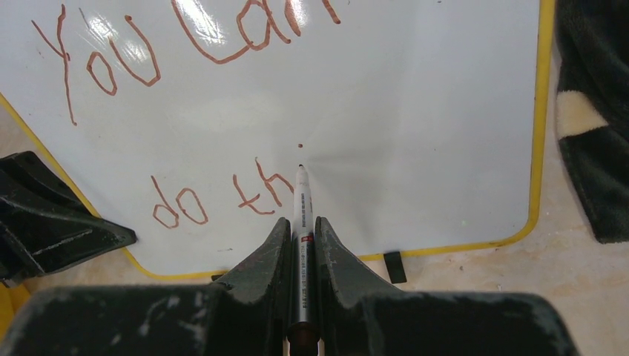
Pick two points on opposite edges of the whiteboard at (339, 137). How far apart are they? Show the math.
Real span ≈ 34.9 cm
Opposite edges: (37, 137), (532, 137)
Span in pixels = 532 - 37 = 495 px
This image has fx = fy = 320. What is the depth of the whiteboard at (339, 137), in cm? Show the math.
Depth = focal length · real span / span in pixels = 320 · 34.9 / 495 = 22.6 cm
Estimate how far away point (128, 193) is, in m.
0.265
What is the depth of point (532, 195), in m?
0.212
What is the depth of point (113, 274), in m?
0.373
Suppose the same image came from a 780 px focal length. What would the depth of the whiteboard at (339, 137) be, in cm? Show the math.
Depth = focal length · real span / span in pixels = 780 · 34.9 / 495 = 55.0 cm
